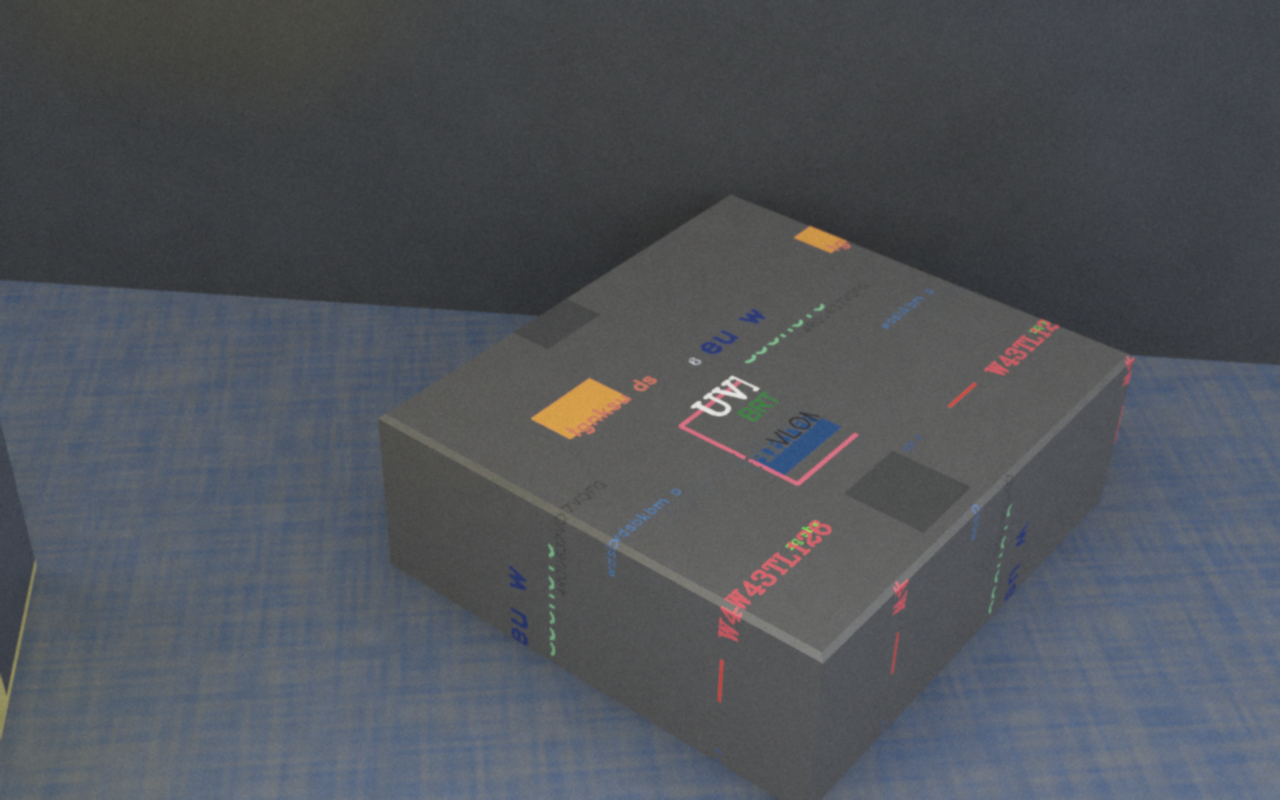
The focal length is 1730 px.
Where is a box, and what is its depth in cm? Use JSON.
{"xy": [754, 484], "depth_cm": 23.8}
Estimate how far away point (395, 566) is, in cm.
26.6
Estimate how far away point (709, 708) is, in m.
0.231
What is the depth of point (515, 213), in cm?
31.2
